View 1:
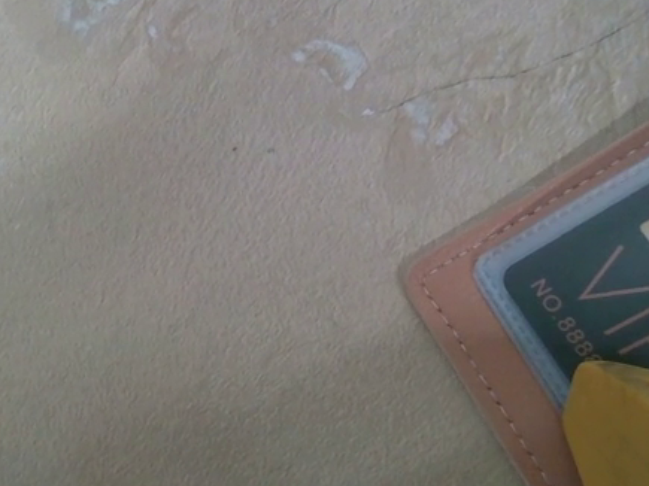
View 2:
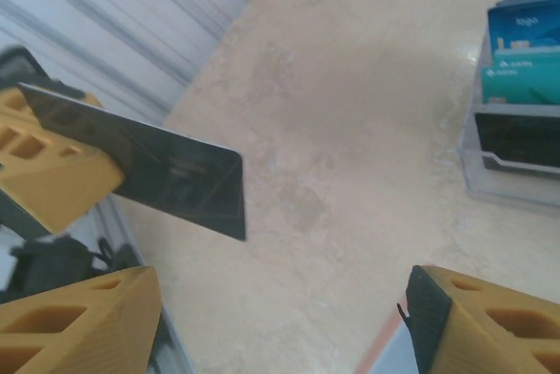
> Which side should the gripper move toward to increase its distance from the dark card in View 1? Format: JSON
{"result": "left"}
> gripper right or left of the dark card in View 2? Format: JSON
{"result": "right"}
